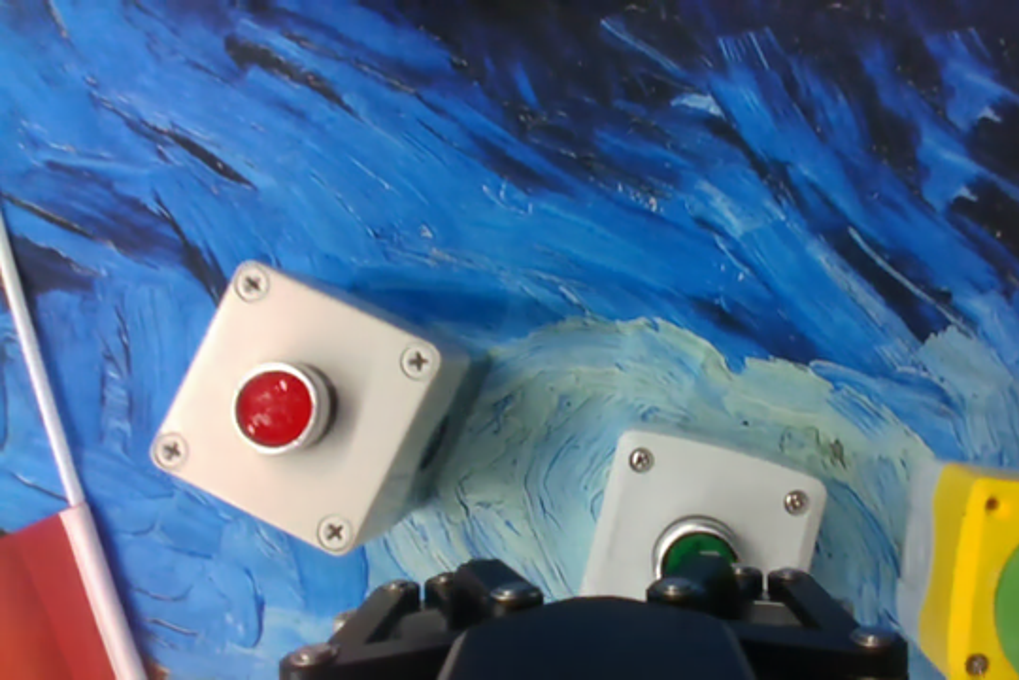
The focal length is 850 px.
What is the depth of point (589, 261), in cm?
35.4
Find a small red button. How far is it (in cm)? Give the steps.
Pixel: (274, 405)
Endpoints: (236, 408), (314, 408)
Size in pixels = 314 − 236 = 78 px
Actual size ≈ 2.4 cm
Depth = focal length × actual size ÷ size in pixels = 850 × 2.4 ÷ 78 = 26.2 cm
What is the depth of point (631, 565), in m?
0.276
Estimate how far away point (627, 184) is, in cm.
35.5
